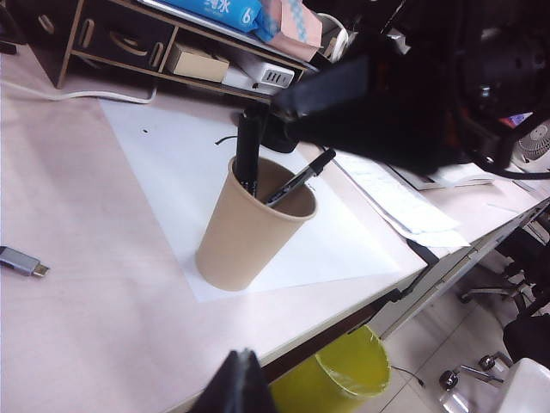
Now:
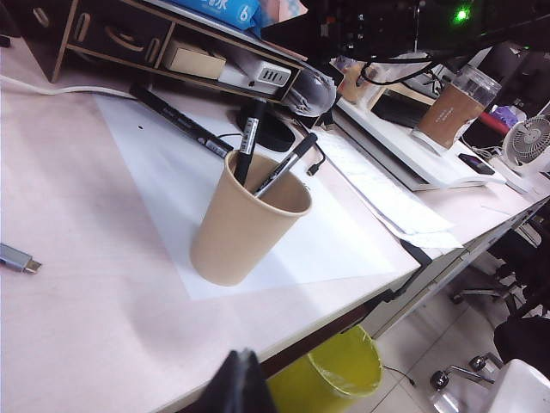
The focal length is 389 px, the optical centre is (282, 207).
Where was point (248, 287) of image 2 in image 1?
[254, 289]
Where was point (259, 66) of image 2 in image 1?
[263, 68]
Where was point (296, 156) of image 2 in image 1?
moved
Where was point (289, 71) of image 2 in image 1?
[292, 73]
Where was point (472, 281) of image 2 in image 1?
[480, 280]
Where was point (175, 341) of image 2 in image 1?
[182, 343]
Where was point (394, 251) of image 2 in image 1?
[401, 251]
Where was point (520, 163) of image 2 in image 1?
[527, 161]
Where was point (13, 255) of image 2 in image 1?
[21, 260]
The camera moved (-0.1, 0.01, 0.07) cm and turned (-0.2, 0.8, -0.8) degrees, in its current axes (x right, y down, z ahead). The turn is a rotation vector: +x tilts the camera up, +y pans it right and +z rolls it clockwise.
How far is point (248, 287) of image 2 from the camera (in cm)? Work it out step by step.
Match in image 1: (254, 289)
Lens distortion: small
Without the rotation = (254, 289) rotated by (0.2, -0.8, 0.8) degrees = (247, 287)
Parallax in x = 247 − 248 = -1 px, too small to triangulate
Estimated depth ≈ 33.4 cm
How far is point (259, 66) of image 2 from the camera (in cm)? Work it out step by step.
Match in image 1: (263, 68)
Lens distortion: small
Without the rotation = (263, 68) rotated by (0.2, -0.8, 0.8) degrees = (259, 66)
Parallax in x = 259 − 259 = 0 px, too small to triangulate
Estimated depth ≈ 58.5 cm
